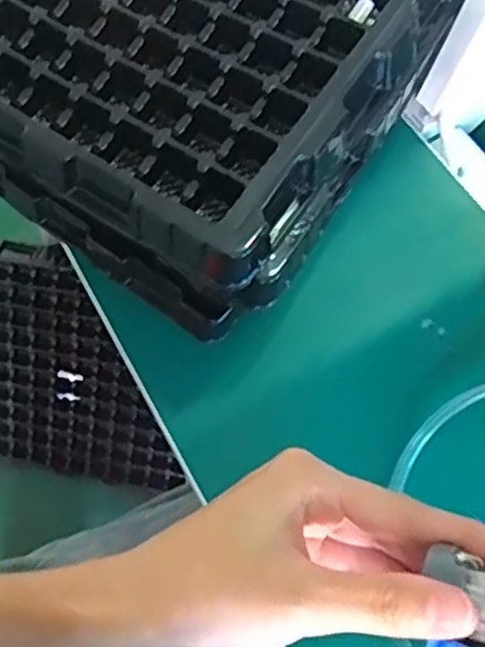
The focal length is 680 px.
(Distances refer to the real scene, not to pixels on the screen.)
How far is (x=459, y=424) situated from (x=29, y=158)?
32.7cm

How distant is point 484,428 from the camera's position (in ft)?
1.55

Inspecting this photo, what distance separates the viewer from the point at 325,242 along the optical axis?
516 mm

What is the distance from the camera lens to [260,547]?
24.1 cm

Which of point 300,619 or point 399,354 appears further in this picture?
point 399,354

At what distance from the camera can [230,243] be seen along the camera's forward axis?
1.245ft

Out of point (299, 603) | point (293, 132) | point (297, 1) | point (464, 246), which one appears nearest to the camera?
point (299, 603)

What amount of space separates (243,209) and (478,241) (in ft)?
0.73

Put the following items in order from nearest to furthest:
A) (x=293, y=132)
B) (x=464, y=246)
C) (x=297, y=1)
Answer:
(x=293, y=132) < (x=297, y=1) < (x=464, y=246)

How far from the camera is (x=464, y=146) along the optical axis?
586mm

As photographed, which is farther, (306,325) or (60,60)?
(306,325)

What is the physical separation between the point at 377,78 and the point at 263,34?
0.08 m

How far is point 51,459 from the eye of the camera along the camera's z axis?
110.4cm

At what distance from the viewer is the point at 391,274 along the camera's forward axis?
20.30 inches

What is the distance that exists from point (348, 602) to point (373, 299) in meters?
0.30

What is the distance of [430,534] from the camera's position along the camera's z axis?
24.9 cm

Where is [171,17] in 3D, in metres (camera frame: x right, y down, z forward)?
(-0.050, -0.217, 0.462)

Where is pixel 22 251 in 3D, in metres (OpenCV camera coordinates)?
(-0.307, -0.099, 0.918)

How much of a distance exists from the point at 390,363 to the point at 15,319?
64.1 cm

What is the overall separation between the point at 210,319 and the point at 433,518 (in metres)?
0.24

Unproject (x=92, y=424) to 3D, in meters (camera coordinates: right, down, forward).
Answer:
(-0.239, 0.160, 1.077)

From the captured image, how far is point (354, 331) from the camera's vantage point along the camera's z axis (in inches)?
19.80
